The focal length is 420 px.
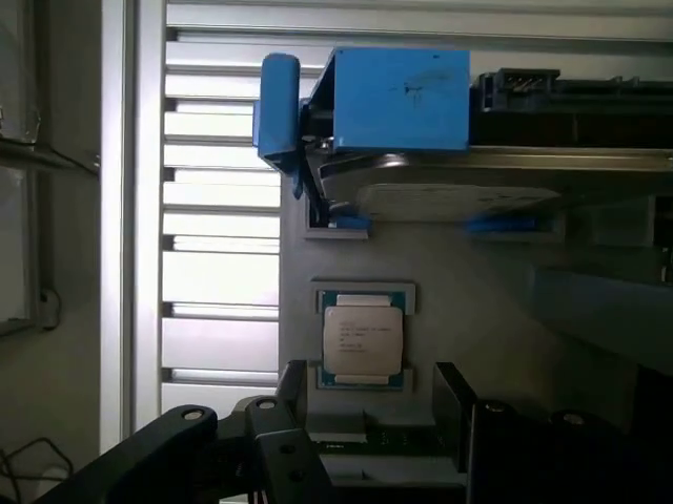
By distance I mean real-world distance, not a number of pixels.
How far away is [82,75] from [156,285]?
3.430 feet

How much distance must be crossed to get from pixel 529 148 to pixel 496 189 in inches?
1.31

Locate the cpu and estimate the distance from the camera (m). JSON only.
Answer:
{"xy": [364, 342], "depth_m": 0.222}

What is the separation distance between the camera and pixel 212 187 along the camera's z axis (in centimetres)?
24.1

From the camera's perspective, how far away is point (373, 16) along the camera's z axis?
234mm

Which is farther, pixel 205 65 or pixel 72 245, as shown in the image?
pixel 72 245

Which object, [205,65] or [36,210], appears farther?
[36,210]

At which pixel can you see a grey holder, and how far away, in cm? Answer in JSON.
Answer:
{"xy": [411, 298], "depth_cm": 22.4}

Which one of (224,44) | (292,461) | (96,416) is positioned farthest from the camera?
(96,416)

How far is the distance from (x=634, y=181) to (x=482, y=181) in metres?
0.036

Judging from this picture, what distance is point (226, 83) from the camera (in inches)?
9.35

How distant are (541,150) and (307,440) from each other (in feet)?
0.251

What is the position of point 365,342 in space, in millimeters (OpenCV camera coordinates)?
(16, 46, 222)

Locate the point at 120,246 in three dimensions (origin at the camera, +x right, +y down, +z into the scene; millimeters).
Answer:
(-126, -6, 241)

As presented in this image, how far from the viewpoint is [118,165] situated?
239 millimetres

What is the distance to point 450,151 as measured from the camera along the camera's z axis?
0.257ft

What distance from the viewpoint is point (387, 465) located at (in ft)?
0.702

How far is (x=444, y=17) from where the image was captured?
233 millimetres

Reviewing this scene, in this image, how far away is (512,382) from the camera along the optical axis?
0.234 metres
